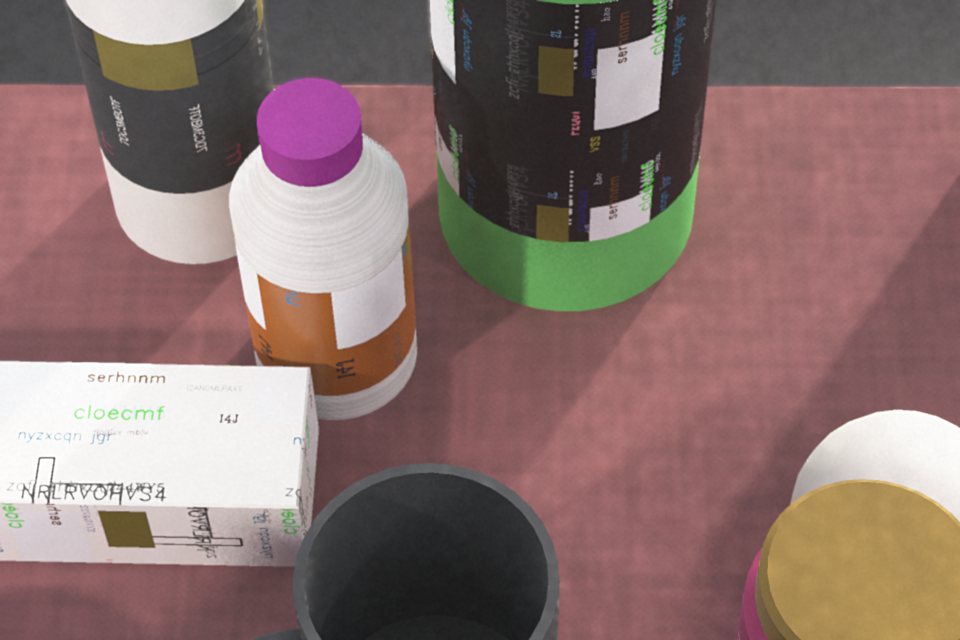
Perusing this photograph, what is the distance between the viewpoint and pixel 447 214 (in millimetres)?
782

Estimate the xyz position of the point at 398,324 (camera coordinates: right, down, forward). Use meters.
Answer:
(-0.026, 0.001, 0.735)

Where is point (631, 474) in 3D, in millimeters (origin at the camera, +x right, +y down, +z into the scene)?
(49, 50, 748)

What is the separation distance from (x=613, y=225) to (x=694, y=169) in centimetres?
3.8

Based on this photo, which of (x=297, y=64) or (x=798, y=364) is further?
(x=297, y=64)

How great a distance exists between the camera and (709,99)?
83.2cm

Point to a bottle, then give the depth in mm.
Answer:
(326, 249), 686 mm

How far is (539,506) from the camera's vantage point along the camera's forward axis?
0.742 m

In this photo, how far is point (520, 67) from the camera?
0.682 meters

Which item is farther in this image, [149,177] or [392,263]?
[149,177]

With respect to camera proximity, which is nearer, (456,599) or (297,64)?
(456,599)

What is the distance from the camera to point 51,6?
1.793m

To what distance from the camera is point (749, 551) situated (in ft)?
2.402

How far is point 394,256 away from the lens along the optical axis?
2.314ft

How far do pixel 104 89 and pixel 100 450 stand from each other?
113 mm

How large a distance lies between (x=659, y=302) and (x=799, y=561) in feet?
0.687

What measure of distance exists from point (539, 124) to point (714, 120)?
14.3 cm

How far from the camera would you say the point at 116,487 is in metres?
0.703
